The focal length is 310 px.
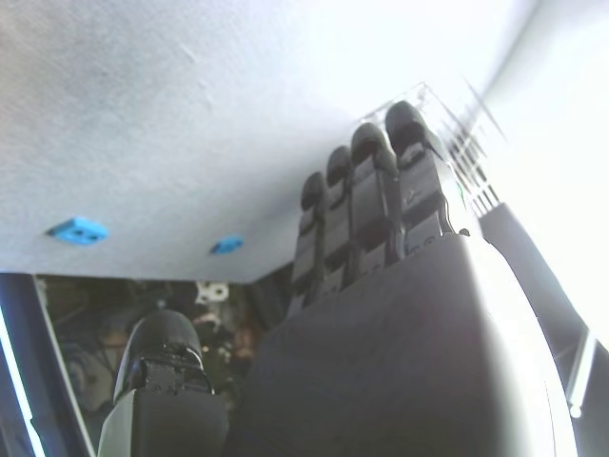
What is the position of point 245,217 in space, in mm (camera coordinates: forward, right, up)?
(456, -118, 38)

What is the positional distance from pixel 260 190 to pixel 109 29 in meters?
0.254

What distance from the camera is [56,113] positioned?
18.0 cm

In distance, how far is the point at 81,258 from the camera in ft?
1.103

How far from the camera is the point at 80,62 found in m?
0.161

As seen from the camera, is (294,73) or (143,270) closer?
(294,73)

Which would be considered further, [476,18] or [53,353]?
[53,353]

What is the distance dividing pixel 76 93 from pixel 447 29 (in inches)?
11.91

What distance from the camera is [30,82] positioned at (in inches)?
6.16

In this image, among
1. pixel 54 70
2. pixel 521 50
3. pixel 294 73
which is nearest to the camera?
pixel 54 70

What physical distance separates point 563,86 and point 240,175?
0.396m

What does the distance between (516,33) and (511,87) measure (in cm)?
8.2

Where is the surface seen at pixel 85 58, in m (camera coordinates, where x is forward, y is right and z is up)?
(0.160, -0.126, 0.097)

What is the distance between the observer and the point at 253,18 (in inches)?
7.45

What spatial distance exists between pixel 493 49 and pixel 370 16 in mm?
213

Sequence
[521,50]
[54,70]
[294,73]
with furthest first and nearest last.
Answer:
[521,50]
[294,73]
[54,70]

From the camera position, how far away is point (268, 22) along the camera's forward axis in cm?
19.7

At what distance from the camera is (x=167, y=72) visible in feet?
0.636

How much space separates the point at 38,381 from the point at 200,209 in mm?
379

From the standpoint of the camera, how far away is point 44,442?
1.386 ft

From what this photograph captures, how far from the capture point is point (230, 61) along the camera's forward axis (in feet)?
0.688

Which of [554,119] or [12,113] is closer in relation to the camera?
[12,113]

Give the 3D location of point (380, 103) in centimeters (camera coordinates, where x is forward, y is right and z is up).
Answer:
(35.0, 6.0, 15.6)
